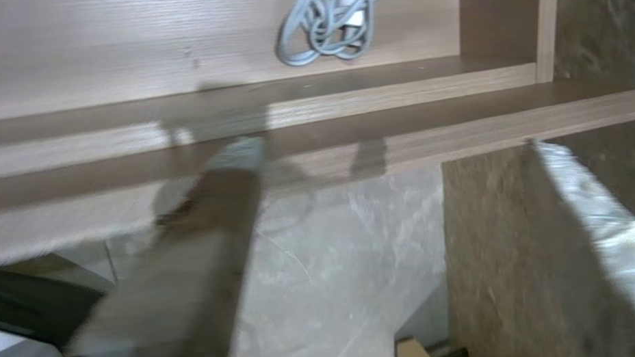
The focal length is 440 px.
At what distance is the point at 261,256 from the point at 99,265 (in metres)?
0.231

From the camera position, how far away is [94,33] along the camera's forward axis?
0.356 meters

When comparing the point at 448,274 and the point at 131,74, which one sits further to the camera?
the point at 448,274

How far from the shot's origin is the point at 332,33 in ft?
1.345

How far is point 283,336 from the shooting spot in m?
0.790

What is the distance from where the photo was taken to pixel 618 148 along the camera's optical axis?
409 mm

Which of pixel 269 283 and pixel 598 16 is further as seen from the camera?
pixel 269 283

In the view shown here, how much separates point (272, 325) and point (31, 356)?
0.383m

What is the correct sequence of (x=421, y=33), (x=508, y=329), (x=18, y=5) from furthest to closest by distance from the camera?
(x=508, y=329), (x=421, y=33), (x=18, y=5)

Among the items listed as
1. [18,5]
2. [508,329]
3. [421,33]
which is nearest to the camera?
[18,5]

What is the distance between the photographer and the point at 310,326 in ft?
2.625

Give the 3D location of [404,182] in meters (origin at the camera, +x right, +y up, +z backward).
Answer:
(0.153, -0.007, -0.769)

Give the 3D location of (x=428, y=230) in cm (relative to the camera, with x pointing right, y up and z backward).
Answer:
(20.8, -9.8, -81.4)

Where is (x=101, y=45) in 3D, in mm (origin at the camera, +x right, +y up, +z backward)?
(-165, 103, -359)

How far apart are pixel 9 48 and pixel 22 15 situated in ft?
0.084

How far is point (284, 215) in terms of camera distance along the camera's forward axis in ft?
2.377

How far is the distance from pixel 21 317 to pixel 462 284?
26.20 inches

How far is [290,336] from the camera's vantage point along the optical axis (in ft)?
2.608

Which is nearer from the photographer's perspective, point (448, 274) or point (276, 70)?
point (276, 70)

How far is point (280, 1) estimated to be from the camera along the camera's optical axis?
392 mm

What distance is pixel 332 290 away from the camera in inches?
31.14

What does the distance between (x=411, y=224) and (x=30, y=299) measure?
564mm

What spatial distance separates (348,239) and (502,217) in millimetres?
261
